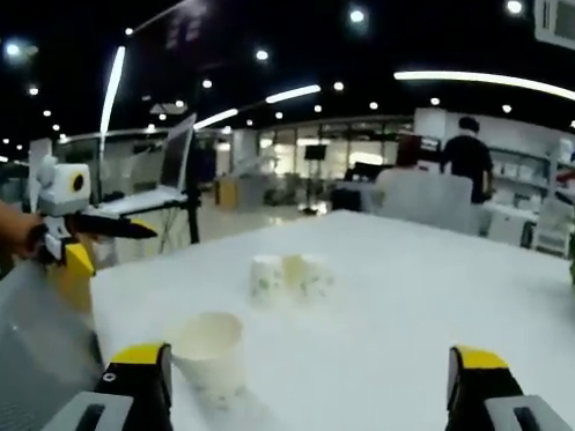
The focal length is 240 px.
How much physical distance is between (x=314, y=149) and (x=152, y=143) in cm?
443.5

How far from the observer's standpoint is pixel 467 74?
86.63 inches

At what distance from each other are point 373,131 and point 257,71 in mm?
3135

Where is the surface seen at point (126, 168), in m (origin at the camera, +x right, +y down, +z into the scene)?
(-4.418, -1.404, 5.610)

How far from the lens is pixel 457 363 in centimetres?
6.8

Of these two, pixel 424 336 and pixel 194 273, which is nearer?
pixel 424 336

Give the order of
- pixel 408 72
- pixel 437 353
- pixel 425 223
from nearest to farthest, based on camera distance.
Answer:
pixel 437 353 → pixel 425 223 → pixel 408 72

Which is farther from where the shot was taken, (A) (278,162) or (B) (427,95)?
(A) (278,162)

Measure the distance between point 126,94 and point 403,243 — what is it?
5318 mm

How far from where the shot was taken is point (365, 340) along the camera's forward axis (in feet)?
0.993

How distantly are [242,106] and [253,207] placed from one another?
2502 mm

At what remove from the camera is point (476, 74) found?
6.936ft

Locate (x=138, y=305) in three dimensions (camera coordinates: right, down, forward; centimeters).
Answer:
(-28.4, 15.9, 37.5)

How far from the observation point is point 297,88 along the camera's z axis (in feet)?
14.623

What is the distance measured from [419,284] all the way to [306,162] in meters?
5.780

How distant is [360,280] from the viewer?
1.640ft

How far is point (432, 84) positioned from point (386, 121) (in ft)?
5.710

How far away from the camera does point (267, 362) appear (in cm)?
26.6

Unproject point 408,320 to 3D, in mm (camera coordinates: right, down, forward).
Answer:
(198, 170, 338)

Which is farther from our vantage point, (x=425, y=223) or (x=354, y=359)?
(x=425, y=223)

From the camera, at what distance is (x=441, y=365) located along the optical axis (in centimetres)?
22.7

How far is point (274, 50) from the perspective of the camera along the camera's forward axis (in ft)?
10.289

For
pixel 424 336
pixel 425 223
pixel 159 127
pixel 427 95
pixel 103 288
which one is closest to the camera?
pixel 424 336
